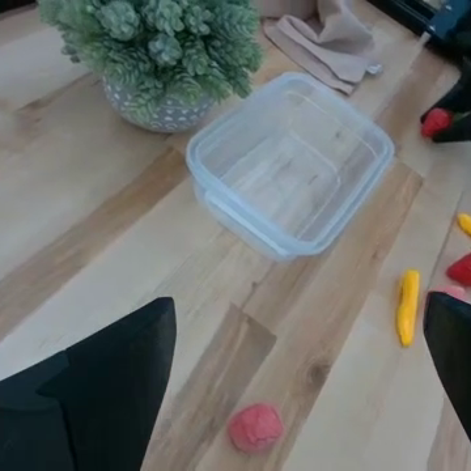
Suppose a robot labels objects in order along a horizontal pass, and the yellow chili at pixel [469, 224] gets a later label than the pink round toy fruit at pixel [257, 427]. Did it start at the left or right?
left

To shift the view from the pink round toy fruit at pixel [257, 427] toward the yellow chili at pixel [469, 224], should the camera pan right or left?
right

A curtain is raised over the photo from its bottom edge. Which of the pink round toy fruit at pixel [257, 427] or the yellow chili at pixel [469, 224] gets covered first?
the pink round toy fruit

